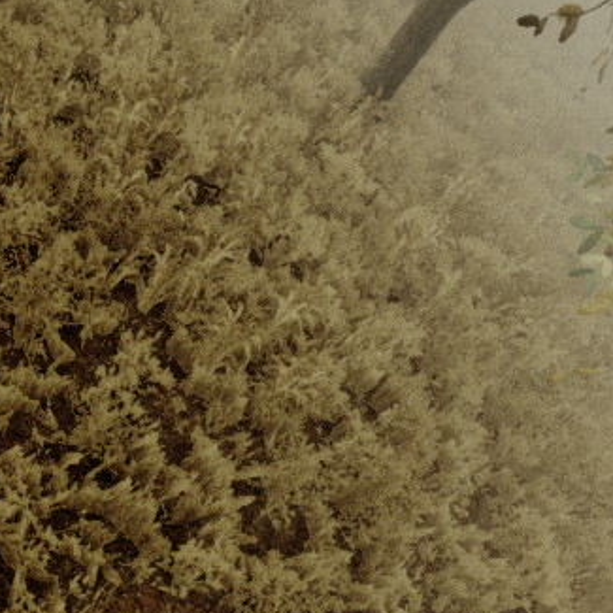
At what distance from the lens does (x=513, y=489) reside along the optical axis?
544 cm

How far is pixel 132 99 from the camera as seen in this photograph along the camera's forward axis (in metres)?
4.46

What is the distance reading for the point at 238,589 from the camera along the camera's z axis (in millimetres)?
3262

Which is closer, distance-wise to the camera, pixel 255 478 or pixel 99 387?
pixel 99 387

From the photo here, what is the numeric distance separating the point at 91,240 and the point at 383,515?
2724 mm

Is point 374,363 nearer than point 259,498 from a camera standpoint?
No

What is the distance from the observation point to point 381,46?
850cm

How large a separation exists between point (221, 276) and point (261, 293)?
347 mm

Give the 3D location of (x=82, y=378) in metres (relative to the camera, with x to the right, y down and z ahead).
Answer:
(-1.44, 0.46, 3.67)

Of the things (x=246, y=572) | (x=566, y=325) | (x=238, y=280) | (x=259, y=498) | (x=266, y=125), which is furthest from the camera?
(x=566, y=325)

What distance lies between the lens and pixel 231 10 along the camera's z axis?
22.7ft

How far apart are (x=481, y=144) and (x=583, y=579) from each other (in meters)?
5.38

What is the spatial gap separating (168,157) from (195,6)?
2.14 m

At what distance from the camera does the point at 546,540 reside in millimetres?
4684

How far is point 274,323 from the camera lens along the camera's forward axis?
455 centimetres

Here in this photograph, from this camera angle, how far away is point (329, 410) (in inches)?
182

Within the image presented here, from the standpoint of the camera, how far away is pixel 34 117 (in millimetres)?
4238

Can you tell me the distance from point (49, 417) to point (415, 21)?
554cm

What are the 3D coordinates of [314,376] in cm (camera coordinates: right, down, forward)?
(3, 47, 403)

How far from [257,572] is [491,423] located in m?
3.40

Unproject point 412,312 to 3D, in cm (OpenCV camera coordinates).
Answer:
(94, 9, 601)

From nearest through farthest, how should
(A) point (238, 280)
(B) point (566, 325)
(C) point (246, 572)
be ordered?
(C) point (246, 572) < (A) point (238, 280) < (B) point (566, 325)

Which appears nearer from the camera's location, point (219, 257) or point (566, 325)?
point (219, 257)
